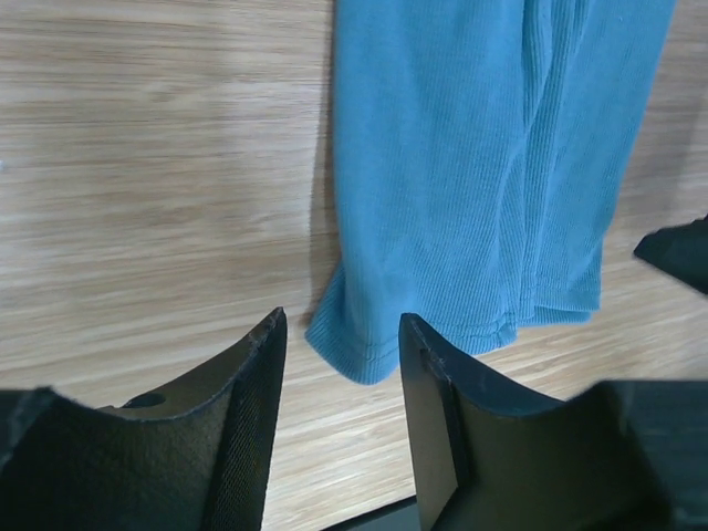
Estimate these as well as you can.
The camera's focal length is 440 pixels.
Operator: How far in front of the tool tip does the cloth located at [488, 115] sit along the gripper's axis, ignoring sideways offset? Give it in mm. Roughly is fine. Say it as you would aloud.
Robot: Seventy-two millimetres.
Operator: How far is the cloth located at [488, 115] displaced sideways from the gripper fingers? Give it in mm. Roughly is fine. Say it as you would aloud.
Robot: Right: fifty-six millimetres.
